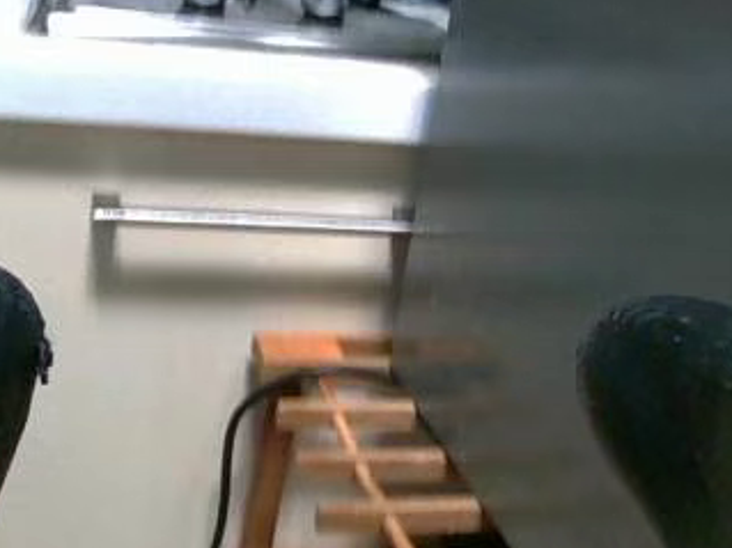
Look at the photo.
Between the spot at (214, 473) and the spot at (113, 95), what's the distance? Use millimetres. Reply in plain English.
roughly 287 mm
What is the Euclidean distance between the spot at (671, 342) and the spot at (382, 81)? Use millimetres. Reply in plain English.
Somewhere around 484 mm.
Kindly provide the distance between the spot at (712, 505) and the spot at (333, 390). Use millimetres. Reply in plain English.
539 mm
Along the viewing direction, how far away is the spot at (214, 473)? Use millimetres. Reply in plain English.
I'd estimate 651 mm.
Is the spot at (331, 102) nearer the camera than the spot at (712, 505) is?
Nope.
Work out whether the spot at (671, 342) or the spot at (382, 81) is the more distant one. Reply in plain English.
I think the spot at (382, 81).
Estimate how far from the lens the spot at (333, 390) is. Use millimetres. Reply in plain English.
Depth: 619 mm.
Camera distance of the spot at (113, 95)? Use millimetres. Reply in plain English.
That's 502 mm.
